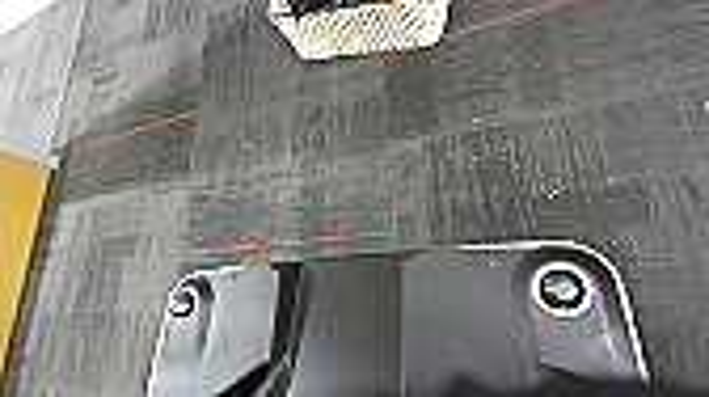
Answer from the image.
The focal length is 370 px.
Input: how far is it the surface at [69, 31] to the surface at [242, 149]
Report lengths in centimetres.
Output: 138.8 cm
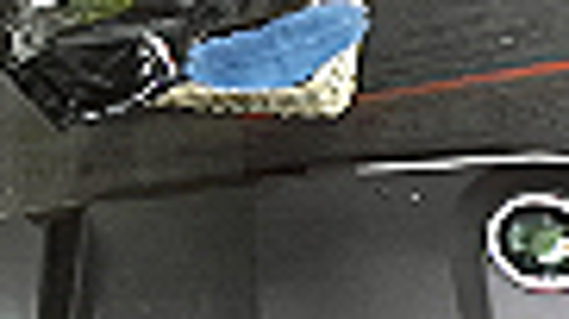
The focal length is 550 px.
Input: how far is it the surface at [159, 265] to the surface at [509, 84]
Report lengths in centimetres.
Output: 41.9 cm
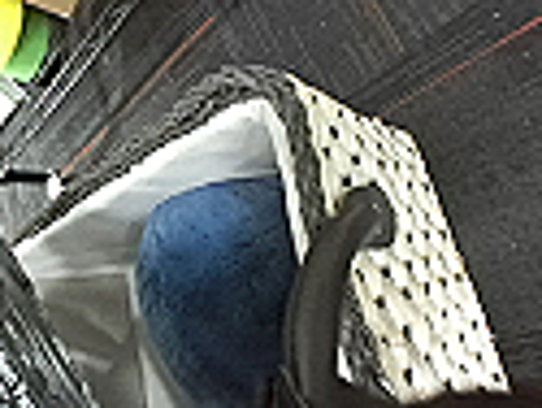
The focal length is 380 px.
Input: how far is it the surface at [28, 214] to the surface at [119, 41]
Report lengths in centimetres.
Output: 56.5 cm
